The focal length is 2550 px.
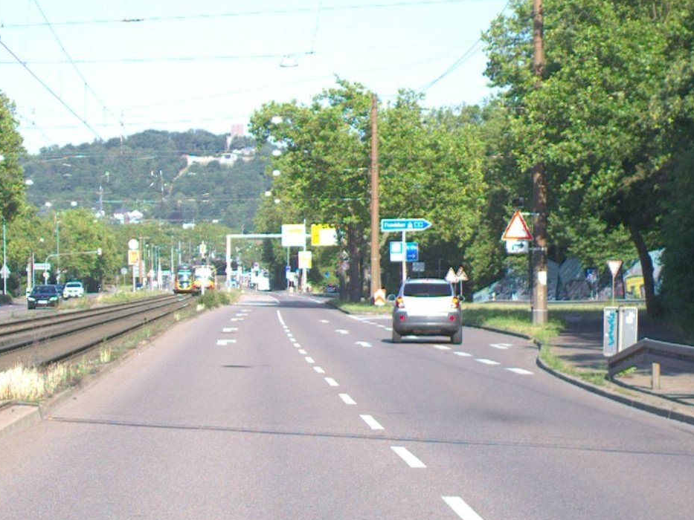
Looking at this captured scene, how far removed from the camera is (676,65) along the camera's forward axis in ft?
261

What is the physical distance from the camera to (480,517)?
52.7 ft

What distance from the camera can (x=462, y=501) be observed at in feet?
56.5

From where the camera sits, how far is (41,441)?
2247 centimetres

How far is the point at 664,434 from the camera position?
2608cm

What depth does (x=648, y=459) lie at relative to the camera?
73.4 ft
